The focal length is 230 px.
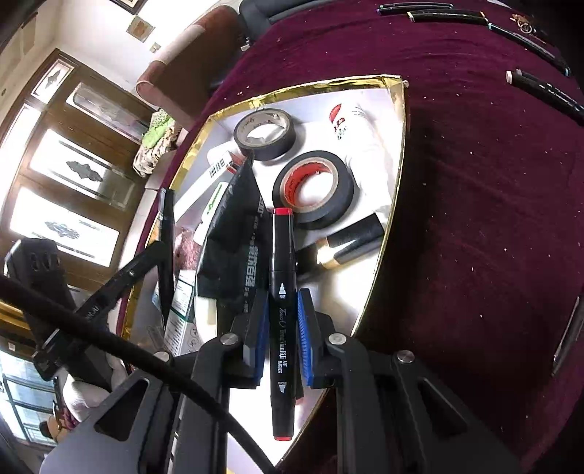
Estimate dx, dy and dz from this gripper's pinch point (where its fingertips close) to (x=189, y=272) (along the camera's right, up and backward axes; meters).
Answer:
(-0.070, 0.011, -0.030)

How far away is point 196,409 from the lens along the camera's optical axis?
0.145ft

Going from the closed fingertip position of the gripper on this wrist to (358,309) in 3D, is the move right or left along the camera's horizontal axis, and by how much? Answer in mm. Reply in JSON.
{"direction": "right", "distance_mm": 45}

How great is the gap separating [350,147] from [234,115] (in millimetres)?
160

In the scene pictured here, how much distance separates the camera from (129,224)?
242.7cm

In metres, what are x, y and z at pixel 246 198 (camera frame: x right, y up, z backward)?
(-0.021, 0.026, -0.138)

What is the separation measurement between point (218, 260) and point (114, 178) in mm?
2961

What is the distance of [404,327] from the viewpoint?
0.356 ft

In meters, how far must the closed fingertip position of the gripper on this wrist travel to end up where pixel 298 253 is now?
0.03

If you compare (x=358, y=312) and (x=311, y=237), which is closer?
(x=358, y=312)

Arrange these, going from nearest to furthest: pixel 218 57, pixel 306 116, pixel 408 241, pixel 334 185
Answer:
pixel 408 241 → pixel 334 185 → pixel 306 116 → pixel 218 57

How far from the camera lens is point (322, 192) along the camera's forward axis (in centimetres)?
16.0

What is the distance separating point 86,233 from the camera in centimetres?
197.3

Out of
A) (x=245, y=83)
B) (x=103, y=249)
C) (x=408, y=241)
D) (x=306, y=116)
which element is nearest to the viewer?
(x=408, y=241)

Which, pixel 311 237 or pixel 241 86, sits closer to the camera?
pixel 311 237

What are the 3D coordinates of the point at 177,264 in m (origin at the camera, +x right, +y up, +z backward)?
(-0.091, -0.021, -0.183)

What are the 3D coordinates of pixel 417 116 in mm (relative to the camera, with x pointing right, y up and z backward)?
(110, 99, -138)

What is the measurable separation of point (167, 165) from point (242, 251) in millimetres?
1213

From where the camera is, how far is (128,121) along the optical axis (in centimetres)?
208.5

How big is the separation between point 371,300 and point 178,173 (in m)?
0.23

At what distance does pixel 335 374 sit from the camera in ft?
0.21

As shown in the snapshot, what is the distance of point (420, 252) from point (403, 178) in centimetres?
5.3

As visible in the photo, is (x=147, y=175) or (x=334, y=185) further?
(x=147, y=175)

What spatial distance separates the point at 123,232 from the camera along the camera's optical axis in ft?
7.78

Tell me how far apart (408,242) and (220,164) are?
17.6 cm

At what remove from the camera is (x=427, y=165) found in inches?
4.96

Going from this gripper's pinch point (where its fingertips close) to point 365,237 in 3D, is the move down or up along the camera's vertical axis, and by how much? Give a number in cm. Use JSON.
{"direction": "up", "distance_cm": 3.8}
